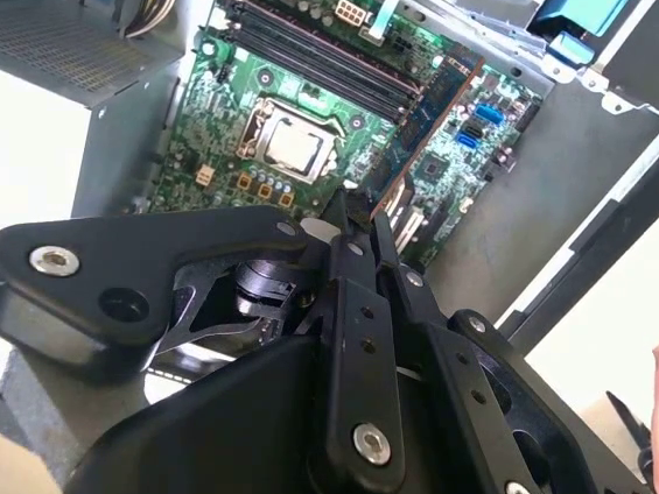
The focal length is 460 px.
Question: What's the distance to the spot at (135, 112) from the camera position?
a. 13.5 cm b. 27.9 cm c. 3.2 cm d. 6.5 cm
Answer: b. 27.9 cm

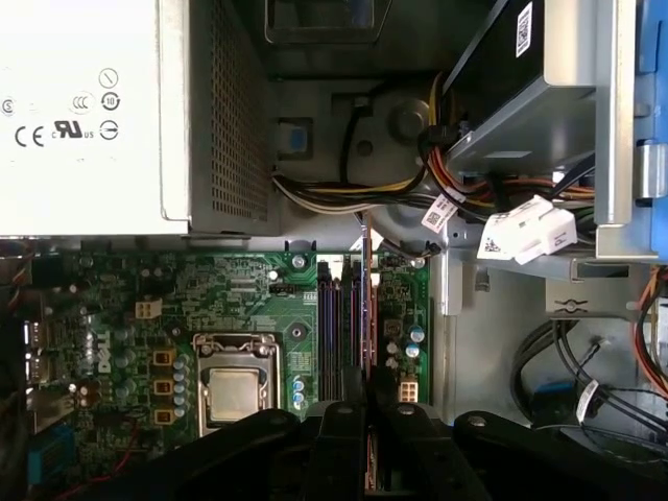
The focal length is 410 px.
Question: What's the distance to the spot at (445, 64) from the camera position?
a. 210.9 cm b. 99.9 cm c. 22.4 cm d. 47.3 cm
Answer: c. 22.4 cm

